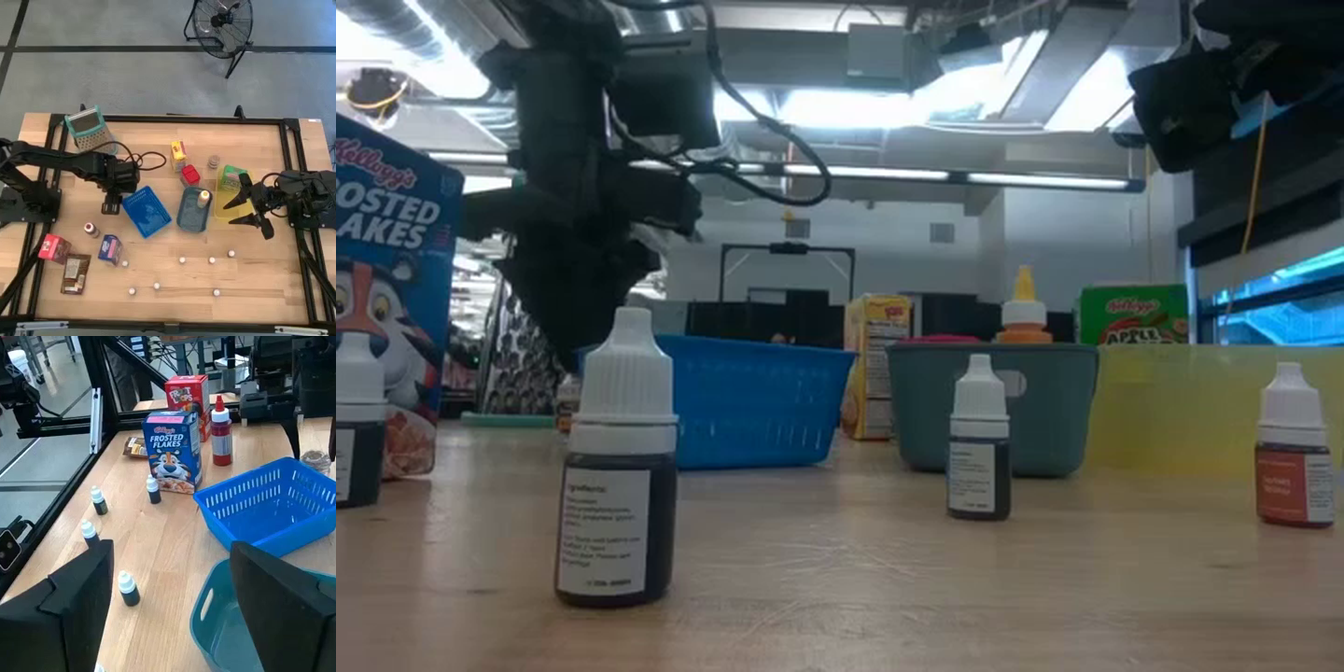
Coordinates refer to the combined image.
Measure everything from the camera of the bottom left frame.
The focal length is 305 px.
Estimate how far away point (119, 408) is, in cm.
74.0
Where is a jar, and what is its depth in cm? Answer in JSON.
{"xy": [313, 461], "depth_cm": 40.9}
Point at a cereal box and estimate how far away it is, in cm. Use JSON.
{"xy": [171, 447], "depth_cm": 44.6}
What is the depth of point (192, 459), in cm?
44.8
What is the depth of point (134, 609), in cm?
34.0
